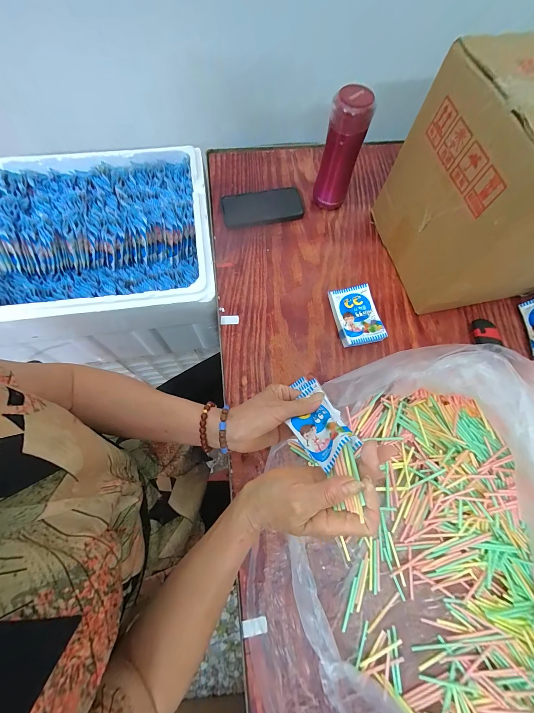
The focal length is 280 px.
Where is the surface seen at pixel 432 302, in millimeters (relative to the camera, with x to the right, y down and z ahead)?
(288, -94, 481)

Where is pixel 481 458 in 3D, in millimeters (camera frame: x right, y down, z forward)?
(313, 149, 403)

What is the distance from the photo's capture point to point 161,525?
14.83 inches

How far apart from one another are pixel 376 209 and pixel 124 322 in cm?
54.6

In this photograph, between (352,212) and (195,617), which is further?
(352,212)

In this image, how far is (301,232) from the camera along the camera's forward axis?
1.892ft

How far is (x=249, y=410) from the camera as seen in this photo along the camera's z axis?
0.334 m

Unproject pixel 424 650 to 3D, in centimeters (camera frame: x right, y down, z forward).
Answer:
(19.8, 37.0, 34.7)

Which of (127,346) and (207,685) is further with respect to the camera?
(207,685)

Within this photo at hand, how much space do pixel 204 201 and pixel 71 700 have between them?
26.78 inches

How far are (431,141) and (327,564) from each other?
611 millimetres

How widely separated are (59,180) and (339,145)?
62.1 cm

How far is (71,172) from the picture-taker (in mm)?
634

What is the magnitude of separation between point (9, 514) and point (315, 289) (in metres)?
0.491

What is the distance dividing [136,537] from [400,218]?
618mm

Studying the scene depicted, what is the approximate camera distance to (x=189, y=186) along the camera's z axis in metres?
0.621

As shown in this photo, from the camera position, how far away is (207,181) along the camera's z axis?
24.21 inches

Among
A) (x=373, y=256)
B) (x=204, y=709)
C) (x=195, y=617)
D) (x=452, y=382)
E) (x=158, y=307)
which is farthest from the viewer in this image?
(x=204, y=709)

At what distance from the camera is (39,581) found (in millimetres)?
175

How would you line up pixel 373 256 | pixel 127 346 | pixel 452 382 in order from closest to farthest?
pixel 452 382, pixel 373 256, pixel 127 346

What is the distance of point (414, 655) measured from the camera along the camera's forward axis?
345 mm

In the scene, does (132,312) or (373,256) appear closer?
(132,312)

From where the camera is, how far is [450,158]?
0.371m
